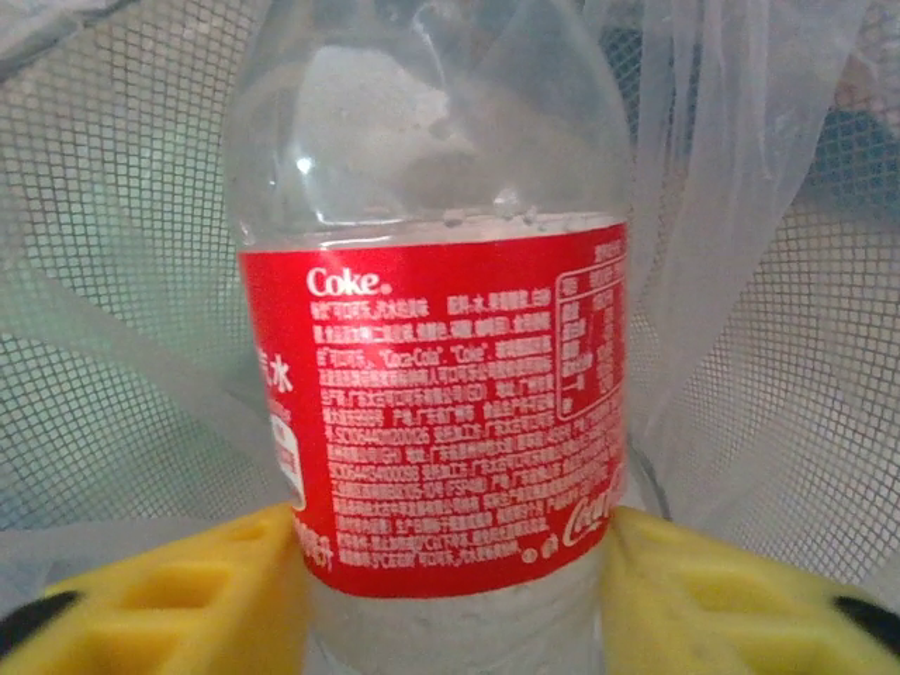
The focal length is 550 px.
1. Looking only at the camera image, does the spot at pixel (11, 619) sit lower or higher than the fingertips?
lower
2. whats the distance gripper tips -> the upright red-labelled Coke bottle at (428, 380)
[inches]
1.5in
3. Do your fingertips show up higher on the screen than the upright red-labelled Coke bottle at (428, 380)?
no
